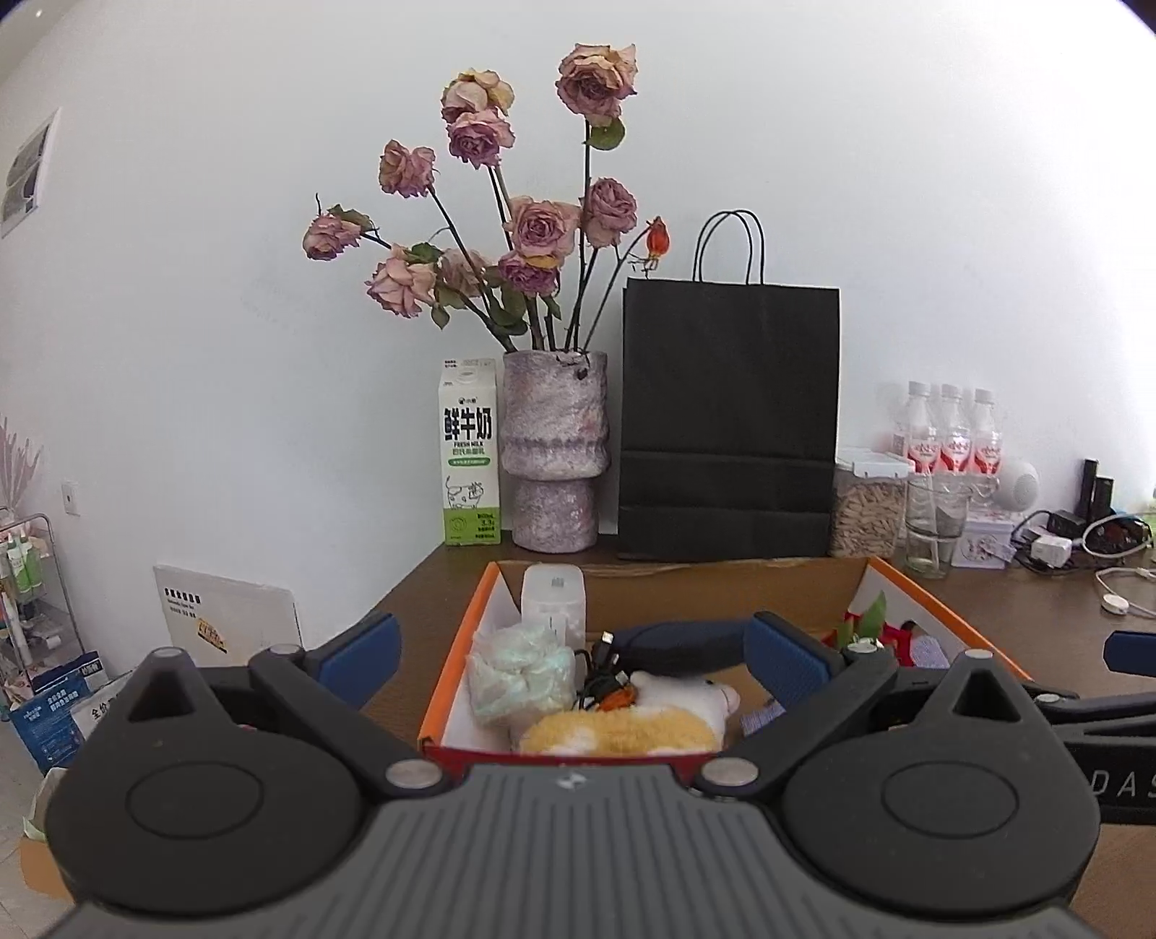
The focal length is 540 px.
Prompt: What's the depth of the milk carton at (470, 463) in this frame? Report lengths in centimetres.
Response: 66.6

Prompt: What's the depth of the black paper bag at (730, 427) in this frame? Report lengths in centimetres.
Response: 60.1

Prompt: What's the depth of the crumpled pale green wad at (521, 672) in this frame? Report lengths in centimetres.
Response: 27.5

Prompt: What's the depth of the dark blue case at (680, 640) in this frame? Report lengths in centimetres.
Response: 30.5

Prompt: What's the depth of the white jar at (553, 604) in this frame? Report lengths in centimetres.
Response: 33.7

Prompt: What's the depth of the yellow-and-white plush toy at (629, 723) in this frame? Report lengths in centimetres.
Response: 24.9

